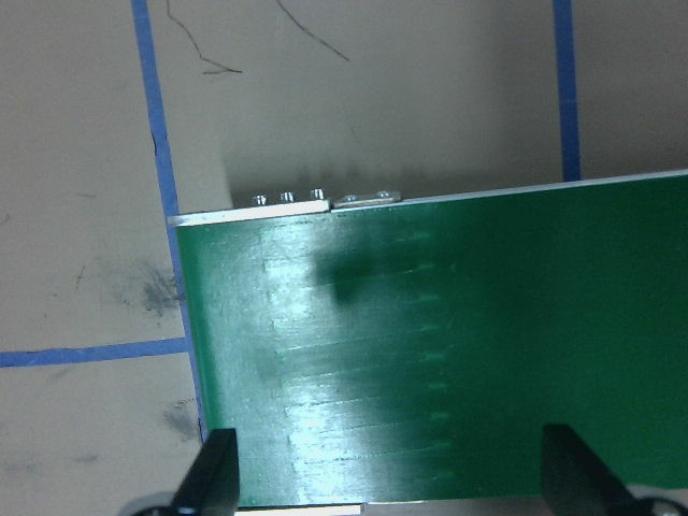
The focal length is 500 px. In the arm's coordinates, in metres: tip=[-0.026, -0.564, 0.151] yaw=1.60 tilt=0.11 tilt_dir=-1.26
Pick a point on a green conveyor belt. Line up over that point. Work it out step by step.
Green conveyor belt: at (390, 352)
Where the gripper would land: (390, 353)
Offset right in the image ≈ 0.000 m
Offset up in the image ≈ 0.001 m
Image right, in the arm's axes = (cos(yaw), sin(yaw)) = (cos(1.60), sin(1.60)) = (-0.029, 1.000)
Image up, in the arm's axes = (-sin(yaw), cos(yaw)) = (-1.000, -0.029)
Move = offset right × image right + offset up × image up = 0.000 × (-0.029, 1.000) + 0.001 × (-1.000, -0.029) = (-0.001, 0.000) m
Goal = tip + move = (-0.026, -0.564) + (-0.001, 0.000) = (-0.027, -0.564) m
Distance to move = √((-0.001)² + 0.000²) = 0.001 m
Lined up to begin with (within 0.02 m)? 0.001 < 0.02, so yes
